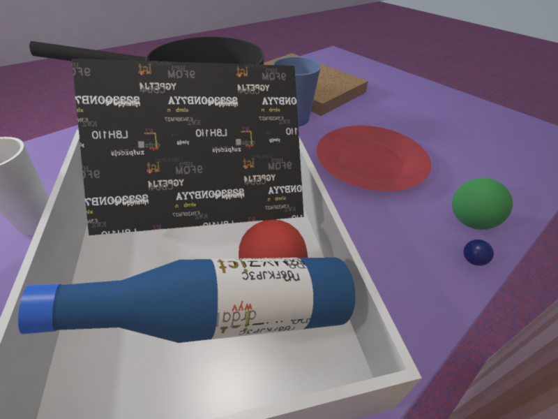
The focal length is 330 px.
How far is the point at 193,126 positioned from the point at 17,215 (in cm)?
25.3

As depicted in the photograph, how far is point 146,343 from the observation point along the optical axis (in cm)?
31.4

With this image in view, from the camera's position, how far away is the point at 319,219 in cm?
38.6

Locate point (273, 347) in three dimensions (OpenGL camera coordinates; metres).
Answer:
(-0.006, -0.133, -0.313)

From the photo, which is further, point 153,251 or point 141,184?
point 153,251

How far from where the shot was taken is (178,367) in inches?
11.73

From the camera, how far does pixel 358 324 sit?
31.1cm

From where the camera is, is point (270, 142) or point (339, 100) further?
point (339, 100)

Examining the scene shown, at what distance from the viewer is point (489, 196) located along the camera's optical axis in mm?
388

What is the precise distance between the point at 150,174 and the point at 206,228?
5.25 inches

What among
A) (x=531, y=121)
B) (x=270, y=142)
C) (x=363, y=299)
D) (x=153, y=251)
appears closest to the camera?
(x=363, y=299)

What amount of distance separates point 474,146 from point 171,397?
59.7 cm

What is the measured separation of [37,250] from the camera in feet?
1.00

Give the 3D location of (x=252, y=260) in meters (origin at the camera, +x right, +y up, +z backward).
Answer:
(-0.021, -0.041, -0.261)

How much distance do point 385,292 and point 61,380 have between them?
1.068ft

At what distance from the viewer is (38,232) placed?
1.040 ft

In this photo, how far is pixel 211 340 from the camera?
317mm

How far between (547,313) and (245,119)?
89.0 centimetres

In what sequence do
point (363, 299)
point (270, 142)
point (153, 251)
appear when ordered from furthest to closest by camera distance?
1. point (153, 251)
2. point (270, 142)
3. point (363, 299)

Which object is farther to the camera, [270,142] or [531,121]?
[531,121]

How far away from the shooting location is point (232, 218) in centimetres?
32.5

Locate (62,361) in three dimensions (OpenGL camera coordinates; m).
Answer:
(-0.200, -0.140, -0.300)

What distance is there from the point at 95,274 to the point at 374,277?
0.32 metres
